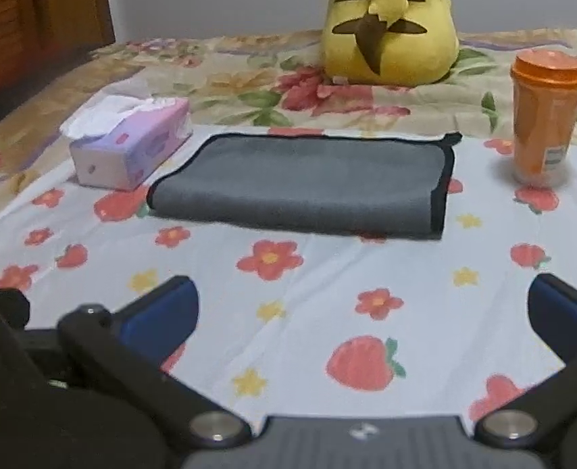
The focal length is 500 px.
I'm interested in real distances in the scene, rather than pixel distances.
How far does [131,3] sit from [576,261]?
82.36 inches

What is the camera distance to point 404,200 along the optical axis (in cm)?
44.9

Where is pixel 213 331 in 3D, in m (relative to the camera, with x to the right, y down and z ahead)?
(-0.059, 0.075, 0.378)

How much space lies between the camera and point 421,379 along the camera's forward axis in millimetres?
317

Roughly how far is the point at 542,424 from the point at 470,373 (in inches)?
11.02

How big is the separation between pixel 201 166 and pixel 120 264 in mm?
171

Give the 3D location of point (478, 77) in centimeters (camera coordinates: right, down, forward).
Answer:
(32.9, -27.2, 79.6)

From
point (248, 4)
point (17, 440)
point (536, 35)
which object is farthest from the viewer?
point (248, 4)

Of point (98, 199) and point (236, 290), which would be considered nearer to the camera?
point (236, 290)

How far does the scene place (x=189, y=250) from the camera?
0.466m

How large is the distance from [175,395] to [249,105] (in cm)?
77.4

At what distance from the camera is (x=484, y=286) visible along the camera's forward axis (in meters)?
0.378

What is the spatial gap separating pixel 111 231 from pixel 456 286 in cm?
34.4

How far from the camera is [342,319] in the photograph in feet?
1.225

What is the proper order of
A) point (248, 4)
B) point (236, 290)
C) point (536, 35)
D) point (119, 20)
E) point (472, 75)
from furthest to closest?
point (119, 20)
point (248, 4)
point (536, 35)
point (472, 75)
point (236, 290)

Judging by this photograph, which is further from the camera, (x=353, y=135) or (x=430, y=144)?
(x=353, y=135)

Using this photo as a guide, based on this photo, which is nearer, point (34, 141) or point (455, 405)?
point (455, 405)

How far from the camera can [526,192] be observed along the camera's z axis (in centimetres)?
47.8

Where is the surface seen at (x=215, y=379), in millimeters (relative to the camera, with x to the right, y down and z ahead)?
(-53, 102, 340)

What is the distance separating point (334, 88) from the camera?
787 millimetres

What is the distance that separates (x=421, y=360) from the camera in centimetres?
33.0

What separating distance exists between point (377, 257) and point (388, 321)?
0.259 ft

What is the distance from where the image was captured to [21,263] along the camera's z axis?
469mm
